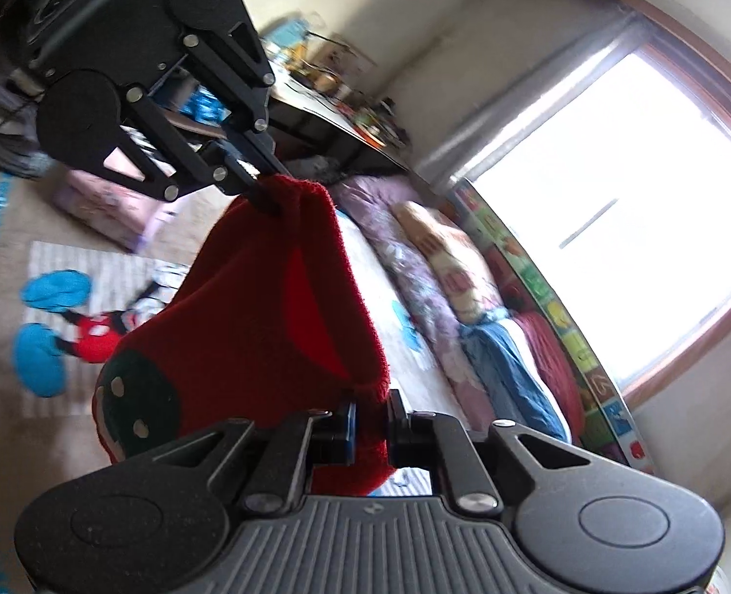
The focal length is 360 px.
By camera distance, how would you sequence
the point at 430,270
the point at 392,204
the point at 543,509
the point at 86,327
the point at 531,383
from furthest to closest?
the point at 392,204, the point at 430,270, the point at 531,383, the point at 86,327, the point at 543,509

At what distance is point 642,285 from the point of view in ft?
4.14

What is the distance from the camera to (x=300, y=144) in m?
2.10

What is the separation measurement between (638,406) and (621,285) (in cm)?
54.1

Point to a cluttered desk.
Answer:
(336, 130)

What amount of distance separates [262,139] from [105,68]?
11.4cm

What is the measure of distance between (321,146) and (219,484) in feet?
7.80

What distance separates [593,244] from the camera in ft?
4.61

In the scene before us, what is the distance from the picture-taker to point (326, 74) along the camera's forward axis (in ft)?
5.61

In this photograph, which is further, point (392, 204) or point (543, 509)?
point (392, 204)

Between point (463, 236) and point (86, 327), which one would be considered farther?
point (463, 236)

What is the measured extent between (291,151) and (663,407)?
94.52 inches

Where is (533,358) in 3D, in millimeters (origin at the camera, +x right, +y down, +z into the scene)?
(633, 226, 1255)

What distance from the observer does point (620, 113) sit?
4.172 ft

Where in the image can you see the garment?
[258,324]

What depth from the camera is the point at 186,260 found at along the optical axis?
0.69 m

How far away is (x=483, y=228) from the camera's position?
1590mm

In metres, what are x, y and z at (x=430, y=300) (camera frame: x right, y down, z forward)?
(0.226, 0.012, 1.260)

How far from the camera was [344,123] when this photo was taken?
164.8 cm

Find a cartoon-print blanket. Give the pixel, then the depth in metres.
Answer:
(78, 324), 0.427 metres
